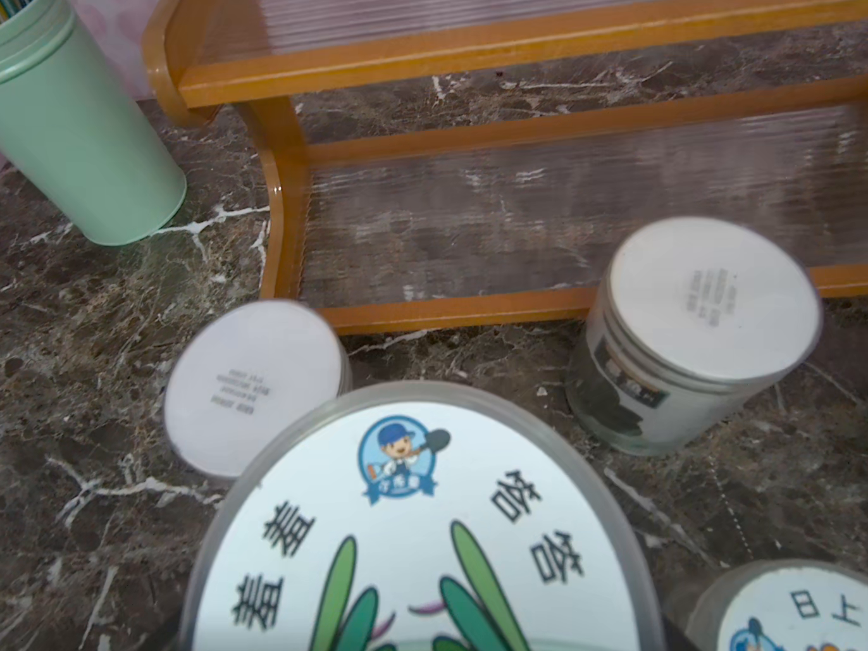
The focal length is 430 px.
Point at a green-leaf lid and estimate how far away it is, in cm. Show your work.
Location: (415, 561)
Edges: (196, 562), (645, 562)
Span in pixels = 645 - 196 = 449 px
Physical span ~ 7.8 cm
Distance from the camera = focal length * physical span / span in pixels = 430 * 7.8 / 449 = 7.5 cm
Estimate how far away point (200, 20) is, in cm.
21.5
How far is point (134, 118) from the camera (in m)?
0.346
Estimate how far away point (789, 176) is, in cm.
32.6
